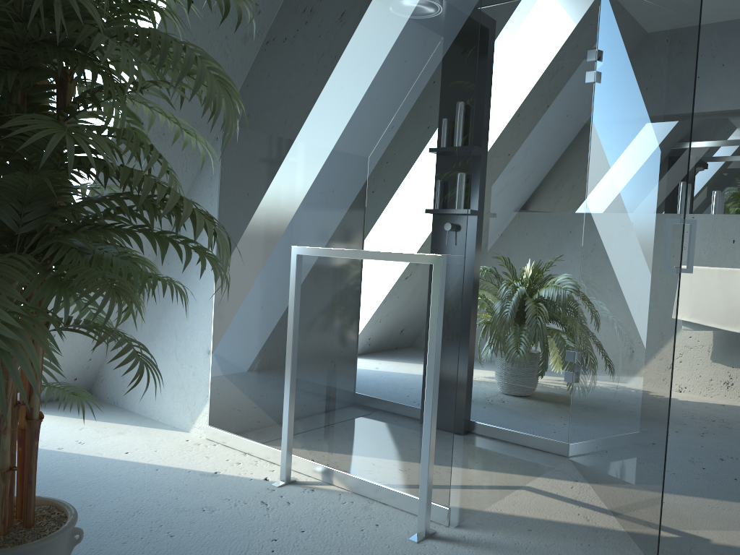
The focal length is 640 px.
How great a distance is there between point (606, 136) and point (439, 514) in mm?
1571

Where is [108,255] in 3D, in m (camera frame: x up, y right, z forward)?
(0.04, -0.51, 1.25)

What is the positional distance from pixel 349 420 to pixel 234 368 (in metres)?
0.64

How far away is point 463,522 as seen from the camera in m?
2.08

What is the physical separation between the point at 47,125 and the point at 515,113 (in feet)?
7.84

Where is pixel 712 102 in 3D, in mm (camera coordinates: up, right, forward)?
(1172, 2288, 4284)

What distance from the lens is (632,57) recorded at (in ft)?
7.48

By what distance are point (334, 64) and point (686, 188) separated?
1.27 metres

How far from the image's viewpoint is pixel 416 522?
2.06 m

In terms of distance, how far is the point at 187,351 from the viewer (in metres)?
2.88

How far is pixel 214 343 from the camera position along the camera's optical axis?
2760 millimetres

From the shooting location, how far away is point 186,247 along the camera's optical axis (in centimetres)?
121

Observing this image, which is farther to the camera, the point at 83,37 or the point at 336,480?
the point at 336,480

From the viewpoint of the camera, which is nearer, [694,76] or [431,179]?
[694,76]

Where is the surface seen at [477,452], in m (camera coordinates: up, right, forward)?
(-0.77, 0.47, 2.83)

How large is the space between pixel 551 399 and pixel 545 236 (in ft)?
2.40

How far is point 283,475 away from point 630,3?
2129mm

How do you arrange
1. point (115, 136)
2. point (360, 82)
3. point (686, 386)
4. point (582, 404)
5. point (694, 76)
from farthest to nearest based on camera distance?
point (686, 386)
point (582, 404)
point (360, 82)
point (694, 76)
point (115, 136)

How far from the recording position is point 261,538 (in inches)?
74.1

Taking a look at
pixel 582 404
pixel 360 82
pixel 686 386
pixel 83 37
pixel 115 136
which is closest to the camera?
pixel 83 37

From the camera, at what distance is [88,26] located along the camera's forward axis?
3.44 ft

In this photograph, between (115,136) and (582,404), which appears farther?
(582,404)

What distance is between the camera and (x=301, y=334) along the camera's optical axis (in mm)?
2437
